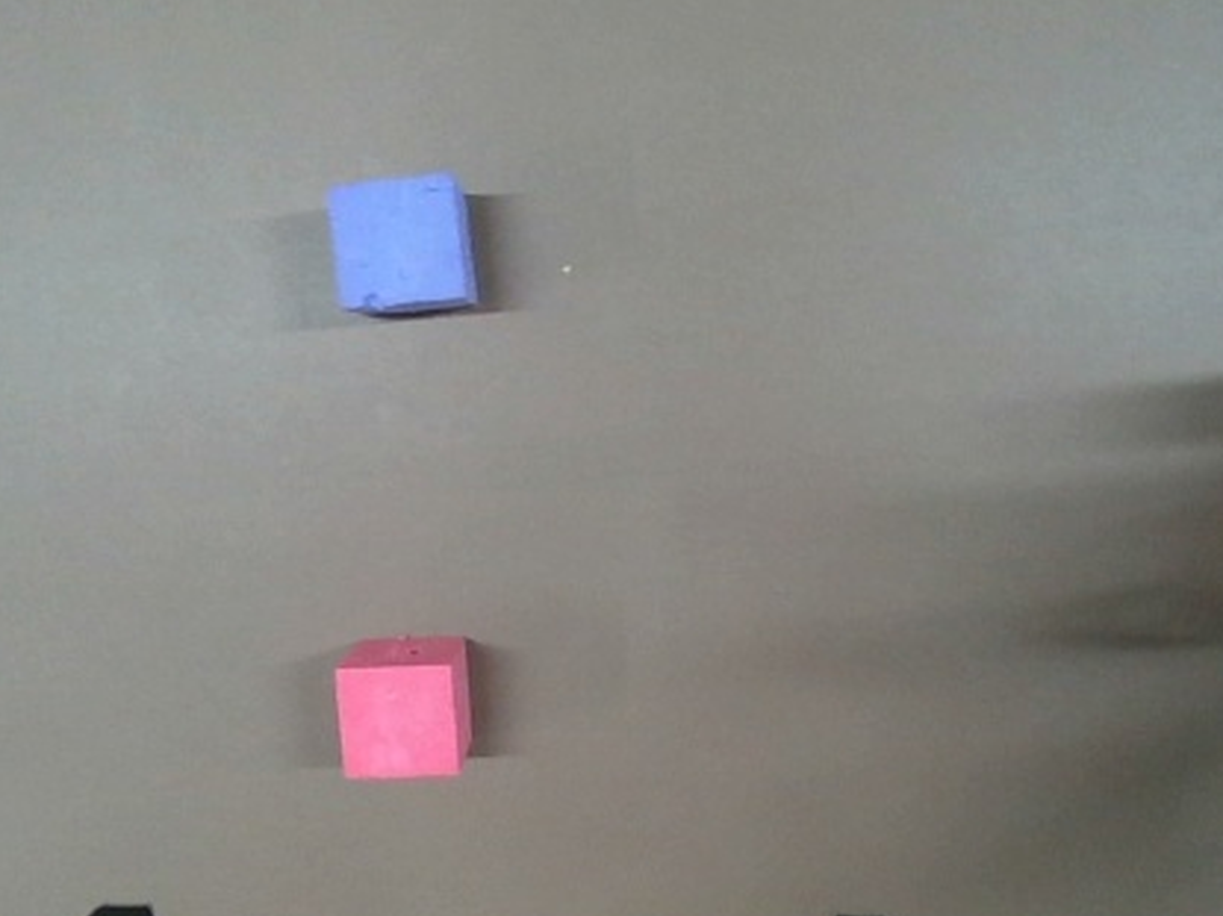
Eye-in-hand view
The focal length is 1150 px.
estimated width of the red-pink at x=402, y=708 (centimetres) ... 6.8
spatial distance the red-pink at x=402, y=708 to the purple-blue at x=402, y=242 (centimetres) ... 23.1
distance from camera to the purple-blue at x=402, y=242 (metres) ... 0.548
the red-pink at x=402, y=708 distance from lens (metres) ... 0.584
